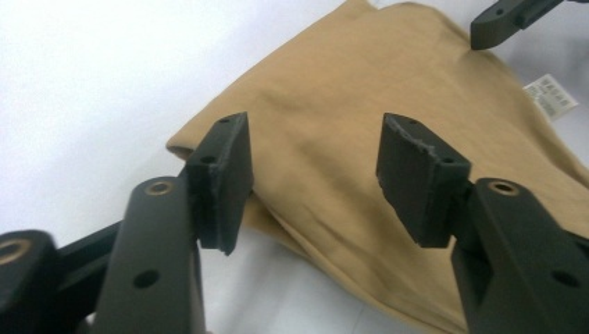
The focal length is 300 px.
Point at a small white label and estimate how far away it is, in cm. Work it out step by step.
Pixel: (552, 95)
Opposite edges: (537, 79), (564, 113)
Apparent size = sqrt((564 - 537)^2 + (113 - 79)^2) = 43 px
True size: about 3.3 cm
Distance = focal length * true size / apparent size = 300 * 3.3 / 43 = 23.0 cm
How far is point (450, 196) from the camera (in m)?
0.086
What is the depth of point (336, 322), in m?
0.139
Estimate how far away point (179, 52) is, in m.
0.206
